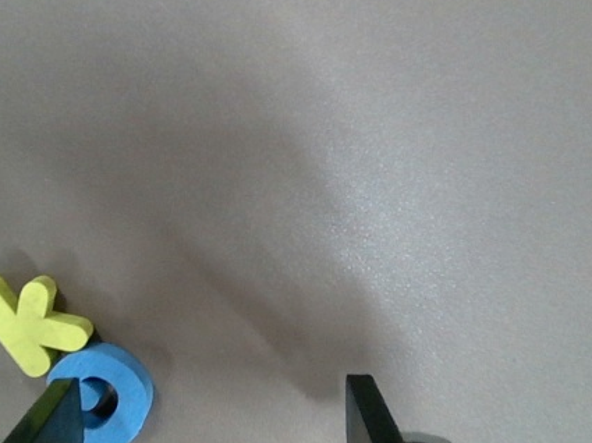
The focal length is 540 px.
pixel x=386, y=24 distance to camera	156 mm
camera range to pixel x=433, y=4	157 mm
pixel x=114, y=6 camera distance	148 mm
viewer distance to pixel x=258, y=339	164 mm
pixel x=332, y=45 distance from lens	155 mm
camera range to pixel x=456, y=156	163 mm
